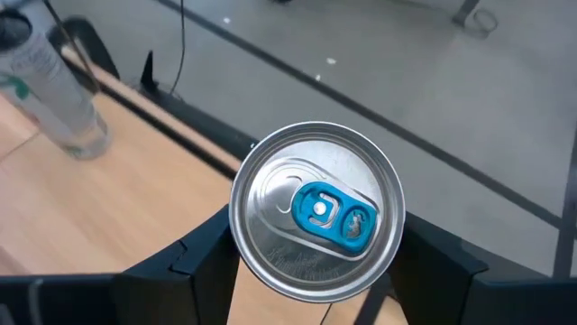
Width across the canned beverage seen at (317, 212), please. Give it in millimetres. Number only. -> 52
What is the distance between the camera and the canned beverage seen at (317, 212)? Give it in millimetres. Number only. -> 87
